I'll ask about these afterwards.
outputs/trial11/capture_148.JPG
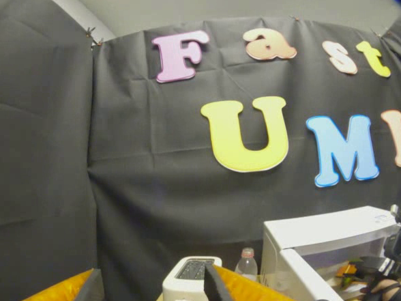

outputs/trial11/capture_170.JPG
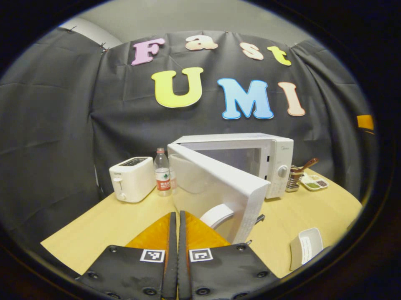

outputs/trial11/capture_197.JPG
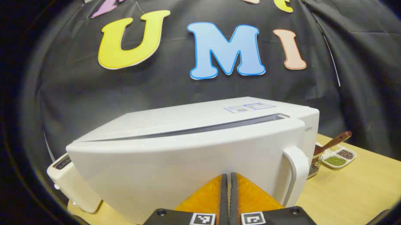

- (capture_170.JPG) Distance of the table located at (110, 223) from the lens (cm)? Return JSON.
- {"estimate_cm": 31.5}
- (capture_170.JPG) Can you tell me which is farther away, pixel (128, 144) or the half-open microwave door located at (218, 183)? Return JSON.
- {"estimate": "pixel (128, 144)"}
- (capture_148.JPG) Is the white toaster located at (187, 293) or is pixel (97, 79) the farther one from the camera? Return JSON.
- {"estimate": "pixel (97, 79)"}
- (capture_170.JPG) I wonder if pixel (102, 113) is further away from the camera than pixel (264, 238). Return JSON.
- {"estimate": true}
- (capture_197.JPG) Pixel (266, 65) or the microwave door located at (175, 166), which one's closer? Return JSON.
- {"estimate": "microwave door located at (175, 166)"}
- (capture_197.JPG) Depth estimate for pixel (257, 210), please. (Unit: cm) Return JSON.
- {"estimate_cm": 6.8}
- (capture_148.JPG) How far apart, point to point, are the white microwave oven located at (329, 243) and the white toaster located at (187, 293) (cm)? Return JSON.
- {"estimate_cm": 35.6}
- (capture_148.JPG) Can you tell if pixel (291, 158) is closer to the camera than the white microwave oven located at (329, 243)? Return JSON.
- {"estimate": false}
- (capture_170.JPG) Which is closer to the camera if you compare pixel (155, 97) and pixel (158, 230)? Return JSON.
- {"estimate": "pixel (158, 230)"}
